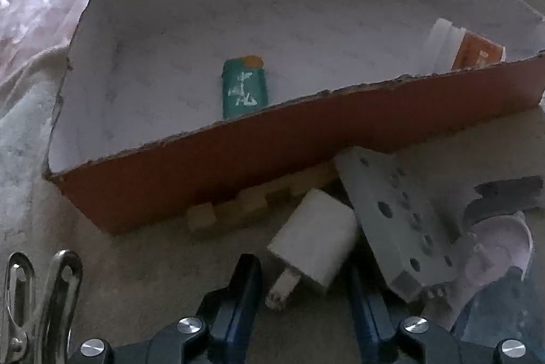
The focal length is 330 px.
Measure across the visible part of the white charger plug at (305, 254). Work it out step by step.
True size ≈ 4.6 cm
Edge pixels: (272, 309), (338, 200)
Size in the image = √((338 - 272)² + (309 - 200)²) = 127 px
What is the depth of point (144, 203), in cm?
12.0
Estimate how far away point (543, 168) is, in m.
0.155
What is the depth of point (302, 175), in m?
0.136
